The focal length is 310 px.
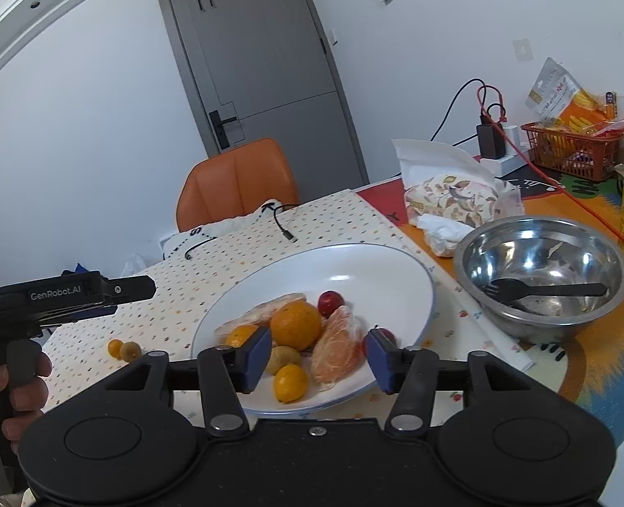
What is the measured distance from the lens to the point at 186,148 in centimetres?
162.0

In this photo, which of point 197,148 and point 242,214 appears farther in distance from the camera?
point 197,148

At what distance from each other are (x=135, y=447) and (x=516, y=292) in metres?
0.262

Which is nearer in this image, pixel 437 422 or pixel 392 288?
pixel 437 422

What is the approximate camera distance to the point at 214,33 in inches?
54.56

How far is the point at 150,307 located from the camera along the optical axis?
1.413ft

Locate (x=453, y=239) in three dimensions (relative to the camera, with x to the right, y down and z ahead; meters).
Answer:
(0.147, -0.015, 0.296)

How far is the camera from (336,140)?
1.786m

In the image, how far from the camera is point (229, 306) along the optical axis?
296 mm

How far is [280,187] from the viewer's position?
92.0 cm

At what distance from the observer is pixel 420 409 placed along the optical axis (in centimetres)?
6.0

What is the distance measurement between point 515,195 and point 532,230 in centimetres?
10.2

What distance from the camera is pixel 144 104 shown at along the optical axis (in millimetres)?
1456

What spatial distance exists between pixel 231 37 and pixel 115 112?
81.4 cm

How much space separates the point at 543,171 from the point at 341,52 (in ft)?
4.601

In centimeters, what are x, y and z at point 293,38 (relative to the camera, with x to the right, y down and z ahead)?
(-11.4, -127.6, 149.8)

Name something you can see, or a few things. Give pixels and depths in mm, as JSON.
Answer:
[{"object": "black fork", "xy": [543, 290], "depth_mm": 194}, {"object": "red fruit", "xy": [330, 303], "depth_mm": 266}]
